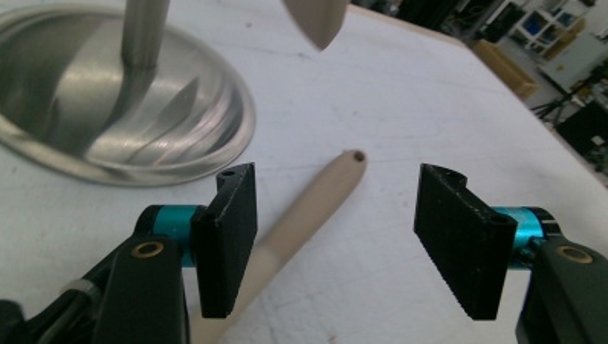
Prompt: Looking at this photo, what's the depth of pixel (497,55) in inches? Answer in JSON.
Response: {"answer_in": 81.7}

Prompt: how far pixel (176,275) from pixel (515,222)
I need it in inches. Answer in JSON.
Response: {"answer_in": 2.7}

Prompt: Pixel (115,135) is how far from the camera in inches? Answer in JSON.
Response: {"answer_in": 6.3}

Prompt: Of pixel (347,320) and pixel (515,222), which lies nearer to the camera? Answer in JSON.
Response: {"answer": "pixel (515,222)"}

